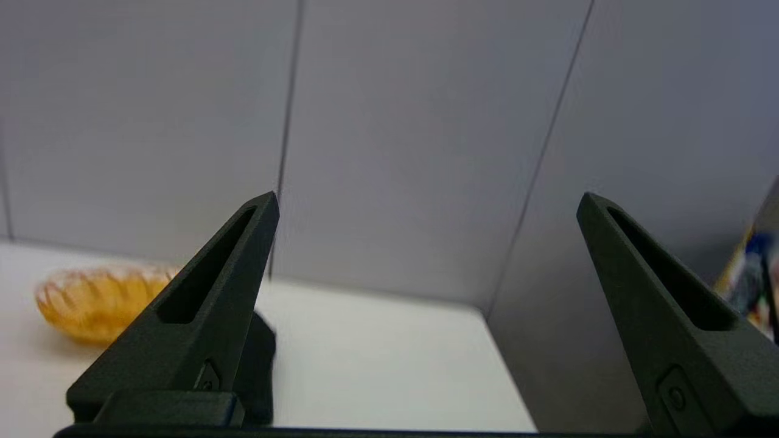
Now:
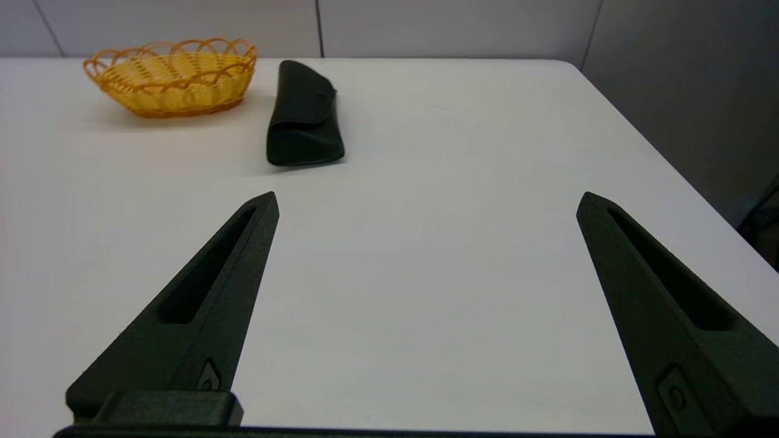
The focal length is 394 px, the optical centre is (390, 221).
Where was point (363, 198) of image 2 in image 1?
out of view
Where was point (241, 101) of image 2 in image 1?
hidden
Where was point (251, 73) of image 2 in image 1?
hidden
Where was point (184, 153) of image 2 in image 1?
hidden
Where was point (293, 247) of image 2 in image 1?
out of view
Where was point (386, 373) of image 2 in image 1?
out of view
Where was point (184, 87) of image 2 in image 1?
hidden
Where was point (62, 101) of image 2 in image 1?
out of view
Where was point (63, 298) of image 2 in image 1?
out of view
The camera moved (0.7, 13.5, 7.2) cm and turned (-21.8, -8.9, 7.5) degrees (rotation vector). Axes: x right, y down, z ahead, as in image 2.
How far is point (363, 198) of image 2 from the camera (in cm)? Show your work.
In image 1: out of view, so can't triangulate
Depth by eye ≈ 30.1 cm
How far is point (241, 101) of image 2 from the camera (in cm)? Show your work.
In image 1: hidden, so can't triangulate
Depth by eye ≈ 46.2 cm
